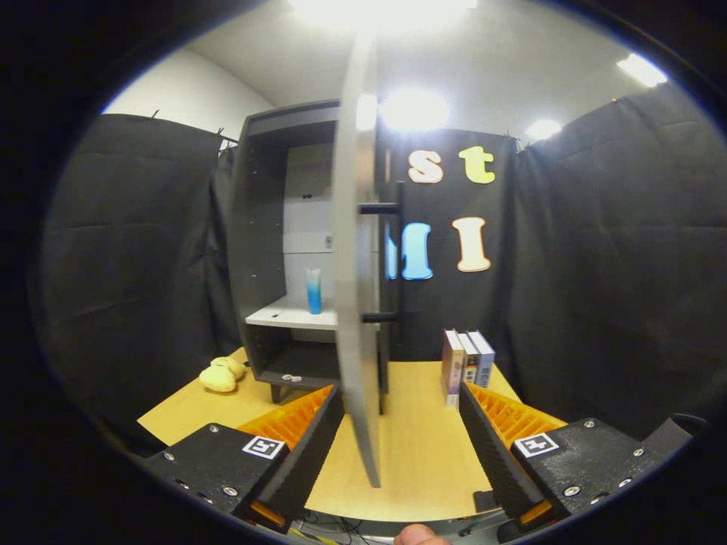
Check whether the distance from the camera to pixel <490, 187> exceeds 3000 mm.

no

distance camera the blue bottle near <313, 291>
Report lengths in mm. No need to be exact. Just the number.

644

distance camera the yellow soft toy near <221, 374>
Report lengths in mm. No need to be exact. Just the number.

688

If I'm looking through this camera, how far away is pixel <437, 201> in mm? No need to be exact. Just the number.

1101

For pixel <248, 325> and the wooden table near <414, 462>, which is farther from the camera?

pixel <248, 325>

What's the camera depth reading for the dark cabinet near <259, 250> in mm? No need to be exact. Just the number.

695

In this picture, how far from the camera is pixel <580, 327> in mm? No need to be exact. Just the number.

640

